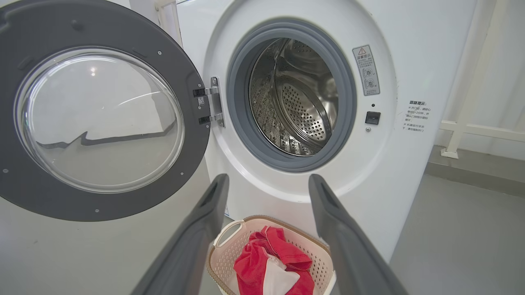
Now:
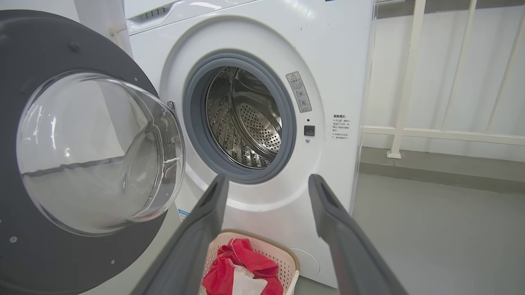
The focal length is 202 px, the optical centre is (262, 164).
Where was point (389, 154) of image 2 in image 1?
[443, 152]
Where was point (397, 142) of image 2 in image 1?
[456, 140]
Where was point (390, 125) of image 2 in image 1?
[449, 119]
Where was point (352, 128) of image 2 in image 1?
[432, 119]
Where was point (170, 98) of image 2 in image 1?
[214, 73]
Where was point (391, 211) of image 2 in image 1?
[441, 217]
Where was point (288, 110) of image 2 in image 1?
[349, 91]
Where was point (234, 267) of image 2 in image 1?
[268, 256]
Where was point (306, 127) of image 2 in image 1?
[369, 113]
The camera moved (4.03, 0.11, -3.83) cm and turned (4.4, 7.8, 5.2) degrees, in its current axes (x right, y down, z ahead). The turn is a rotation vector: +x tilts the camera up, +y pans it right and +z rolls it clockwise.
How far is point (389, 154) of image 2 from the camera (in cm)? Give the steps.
In image 1: (443, 152)
Lens distortion: too large to triangulate
Depth by eye ≈ 118.5 cm
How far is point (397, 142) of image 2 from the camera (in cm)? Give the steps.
In image 1: (456, 140)
Lens distortion: too large to triangulate
Depth by eye ≈ 115.7 cm
